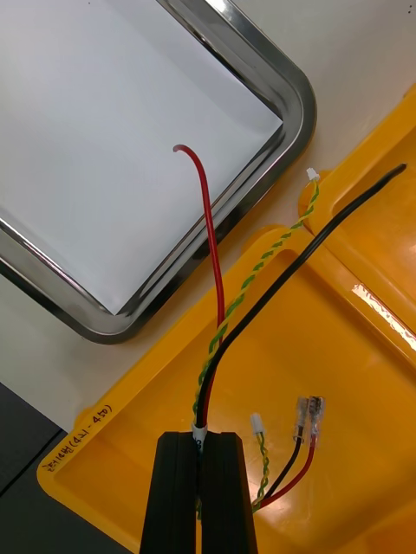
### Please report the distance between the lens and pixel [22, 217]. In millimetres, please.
289 mm.

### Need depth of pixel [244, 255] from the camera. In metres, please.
0.220 m.

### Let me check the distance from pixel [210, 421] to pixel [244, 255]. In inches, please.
7.7 in.

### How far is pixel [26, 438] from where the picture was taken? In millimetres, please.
545 mm.

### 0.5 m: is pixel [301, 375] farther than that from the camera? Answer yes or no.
No.

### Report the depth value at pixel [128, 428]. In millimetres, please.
346 mm.

